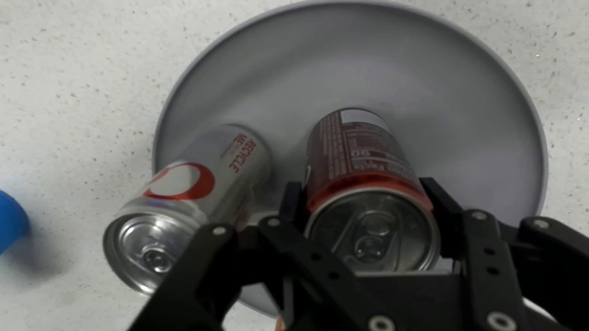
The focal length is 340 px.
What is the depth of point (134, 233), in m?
0.148
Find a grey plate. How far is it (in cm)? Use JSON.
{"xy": [320, 58], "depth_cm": 20.3}
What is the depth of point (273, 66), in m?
0.208
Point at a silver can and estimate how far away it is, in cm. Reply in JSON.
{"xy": [201, 192], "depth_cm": 15.7}
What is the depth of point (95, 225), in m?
0.296
